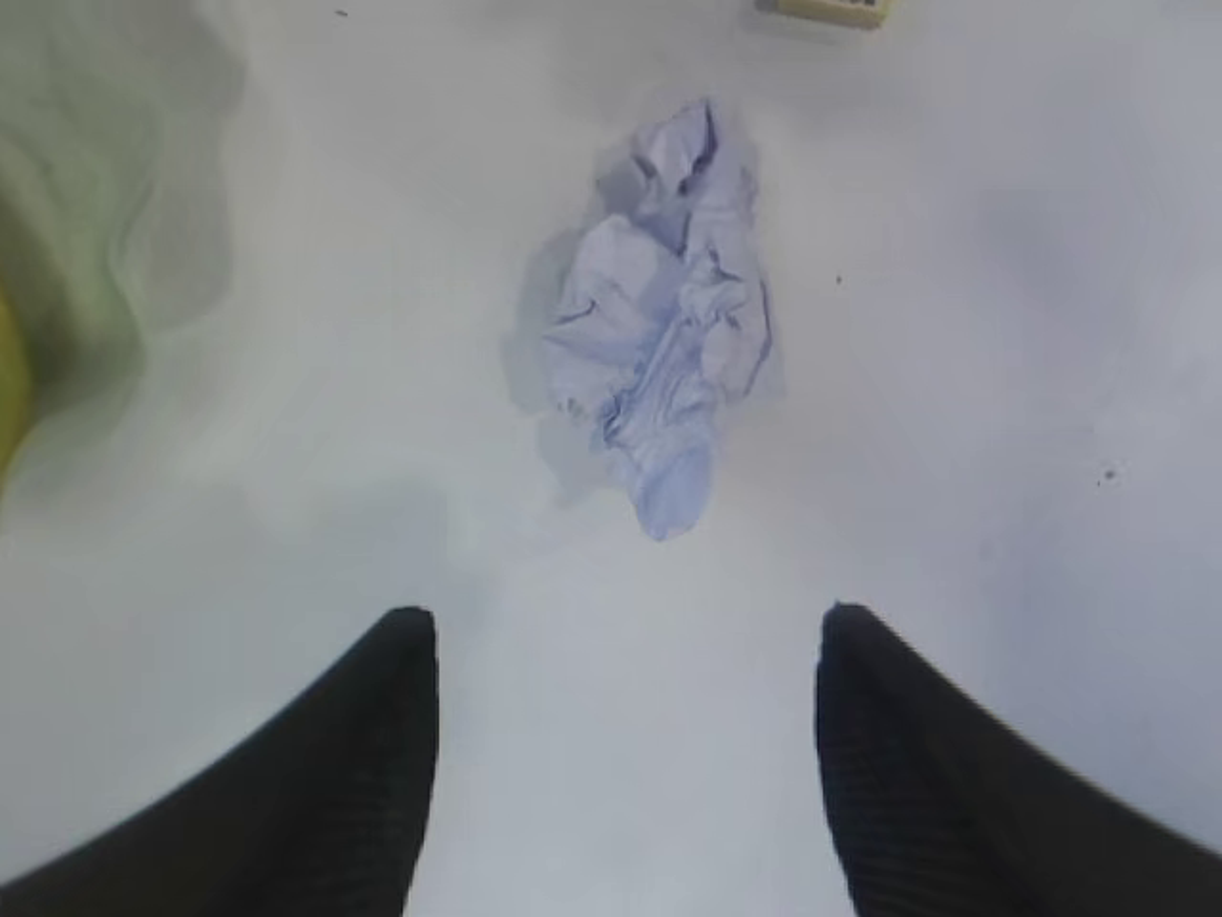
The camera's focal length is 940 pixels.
<question>Let me know the length of the paper seen at (x=659, y=335). Give it in cm.</question>
<answer>Approximately 9.4 cm.</answer>
<question>How far off is the paper seen at (x=659, y=335) from whoever took this picture? Give it in cm.</question>
<answer>It's roughly 25.7 cm from the lens.</answer>
<question>Would you say the paper seen at (x=659, y=335) is wider than 5 cm? (Y/N)</question>
<answer>Y.</answer>
